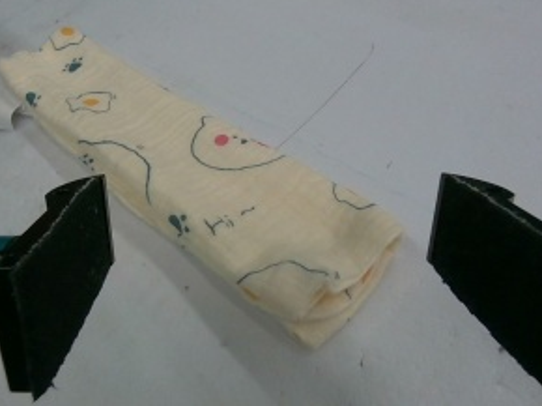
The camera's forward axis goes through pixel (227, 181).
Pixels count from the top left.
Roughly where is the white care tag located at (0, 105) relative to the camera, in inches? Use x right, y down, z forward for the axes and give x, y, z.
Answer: [-6.4, -2.1, 11.4]
